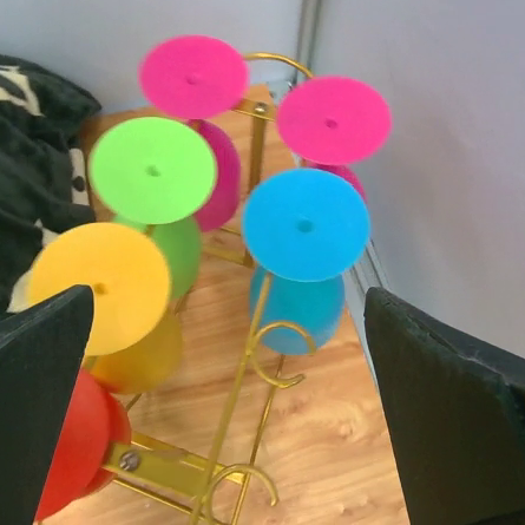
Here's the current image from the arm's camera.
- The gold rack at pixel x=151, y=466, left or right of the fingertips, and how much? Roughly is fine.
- From here, 0.04 metres to the left.
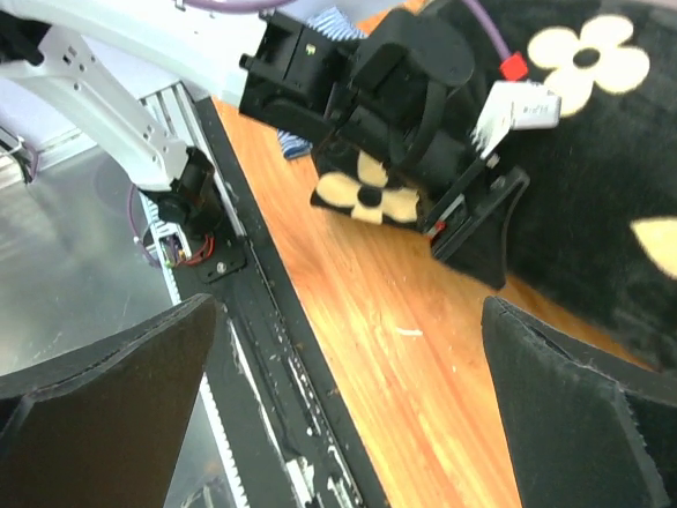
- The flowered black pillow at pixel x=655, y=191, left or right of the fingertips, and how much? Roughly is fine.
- From here, 0.23 metres to the right.
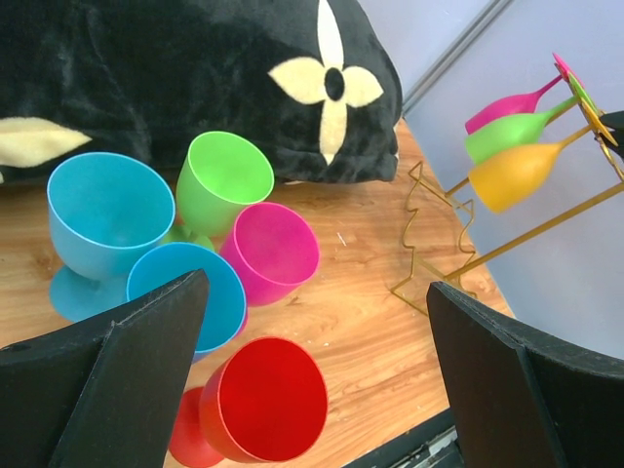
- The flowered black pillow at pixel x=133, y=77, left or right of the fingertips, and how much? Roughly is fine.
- From here, 0.17 metres to the left.
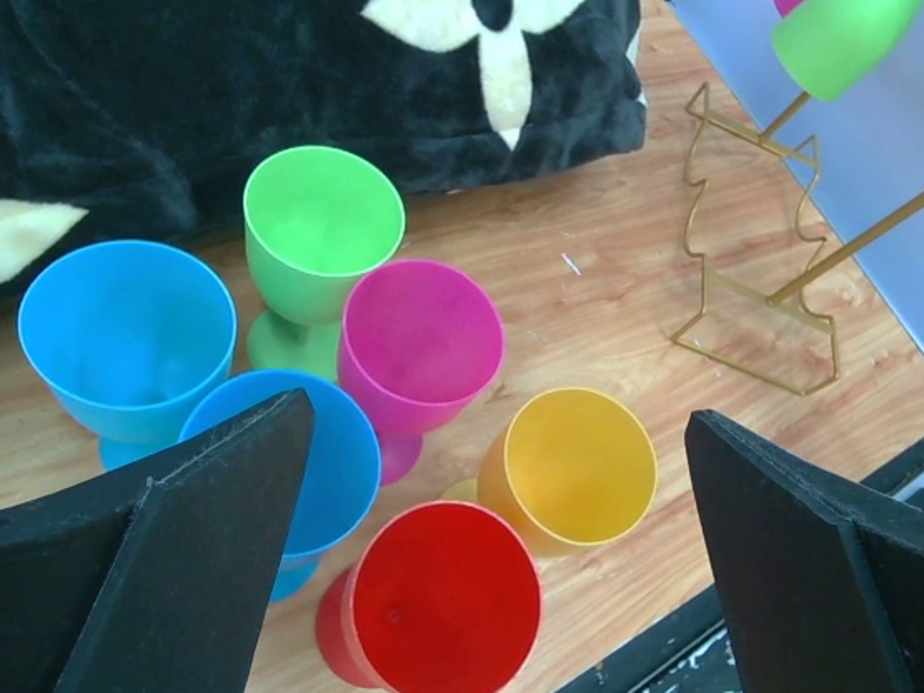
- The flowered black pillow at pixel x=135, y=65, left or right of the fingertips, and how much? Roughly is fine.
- From here, 0.19 metres to the left.
